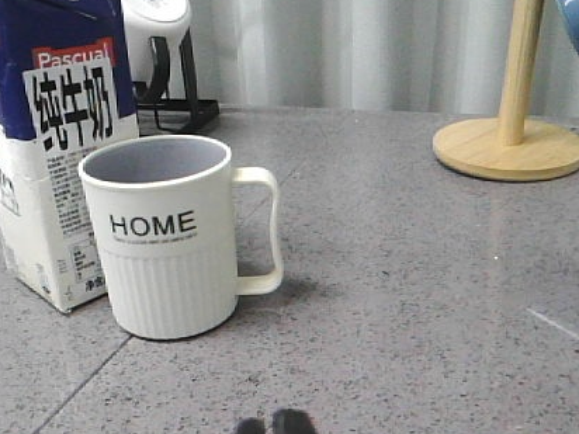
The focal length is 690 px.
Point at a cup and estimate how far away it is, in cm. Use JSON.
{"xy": [158, 191], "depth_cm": 34.6}
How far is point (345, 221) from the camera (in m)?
0.52
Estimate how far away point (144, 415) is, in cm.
34.1
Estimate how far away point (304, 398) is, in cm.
34.4
